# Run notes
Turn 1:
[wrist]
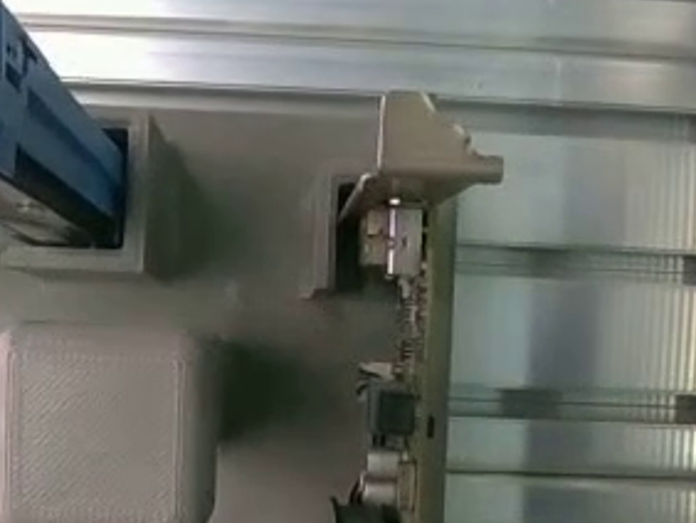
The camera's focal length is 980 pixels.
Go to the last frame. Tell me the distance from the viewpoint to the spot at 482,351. Roughly 27.4 centimeters from the viewpoint.
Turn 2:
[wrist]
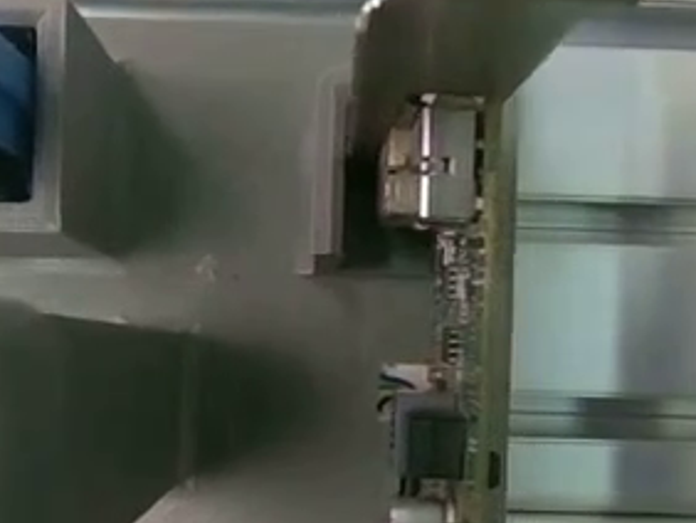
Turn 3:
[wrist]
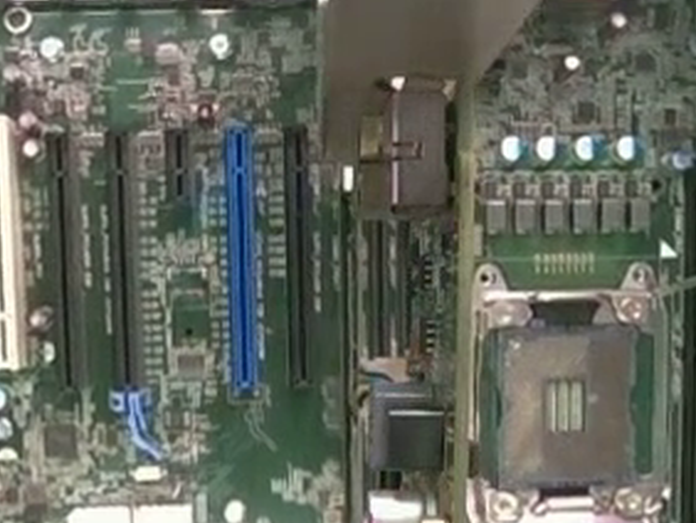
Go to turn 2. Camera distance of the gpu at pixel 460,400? It's roughly 12.4 centimeters from the lens.
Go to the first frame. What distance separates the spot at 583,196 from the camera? Around 27.9 centimeters.
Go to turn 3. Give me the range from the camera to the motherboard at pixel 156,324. It's 34.3 centimeters away.
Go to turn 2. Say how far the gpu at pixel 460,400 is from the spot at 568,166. Around 9.2 centimeters.
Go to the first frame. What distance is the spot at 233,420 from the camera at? It's roughly 26.2 centimeters from the lens.
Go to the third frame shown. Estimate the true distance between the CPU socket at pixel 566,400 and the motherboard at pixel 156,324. Around 15.0 centimeters, point to point.
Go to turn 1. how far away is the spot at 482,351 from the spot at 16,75 Estimated: 16.5 centimeters.
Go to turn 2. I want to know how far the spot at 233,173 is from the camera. About 19.5 centimeters.
